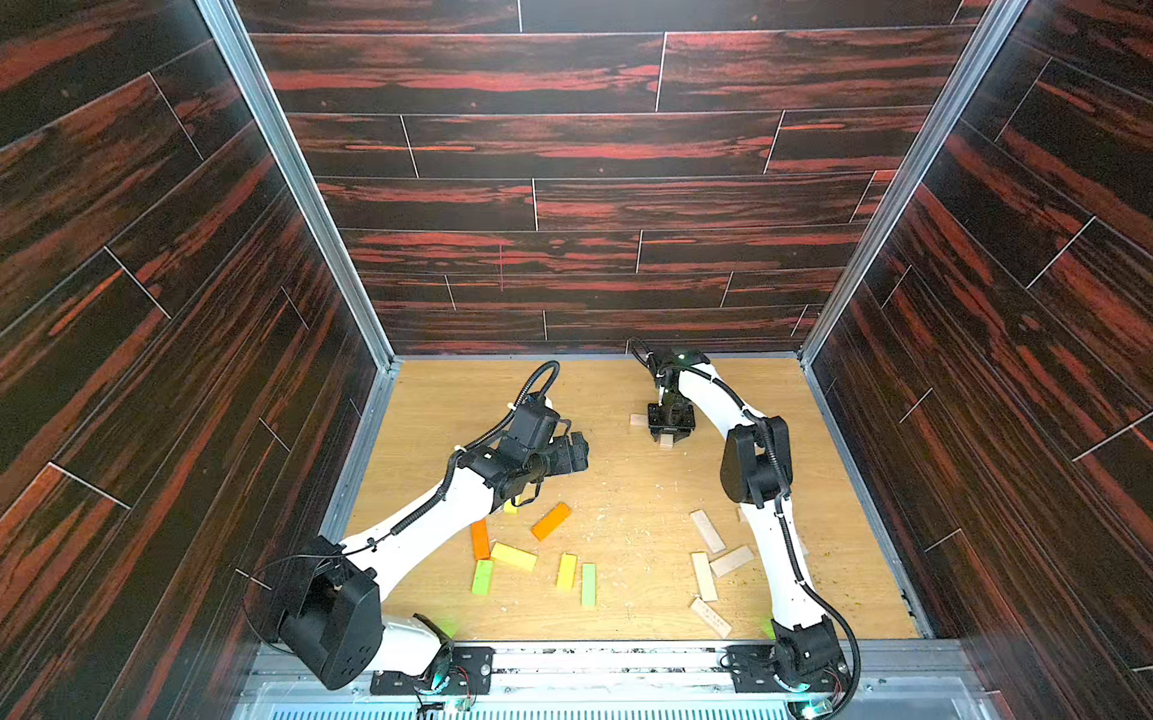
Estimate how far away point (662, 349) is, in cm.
92.9
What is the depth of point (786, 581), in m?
0.67
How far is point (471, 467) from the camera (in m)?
0.58
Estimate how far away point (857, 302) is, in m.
1.05
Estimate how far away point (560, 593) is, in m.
0.83
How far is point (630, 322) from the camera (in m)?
1.13
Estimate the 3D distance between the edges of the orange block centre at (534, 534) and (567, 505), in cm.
9.1
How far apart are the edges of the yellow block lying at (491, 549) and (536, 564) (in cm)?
9.4
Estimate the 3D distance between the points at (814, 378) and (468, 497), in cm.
105.9
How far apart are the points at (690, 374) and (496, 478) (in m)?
0.40
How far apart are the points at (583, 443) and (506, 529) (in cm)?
29.6
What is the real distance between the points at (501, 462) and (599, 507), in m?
0.41
